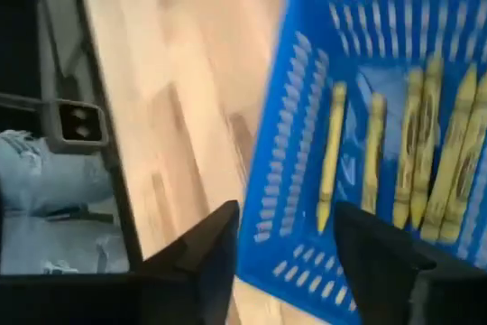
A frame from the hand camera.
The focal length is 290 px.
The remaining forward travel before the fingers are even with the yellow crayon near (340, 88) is 90 mm.
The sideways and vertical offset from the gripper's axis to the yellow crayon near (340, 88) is 38 mm to the right and 35 mm up.
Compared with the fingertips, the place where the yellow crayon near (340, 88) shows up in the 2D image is higher.
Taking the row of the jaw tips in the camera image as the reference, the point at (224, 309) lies below it.
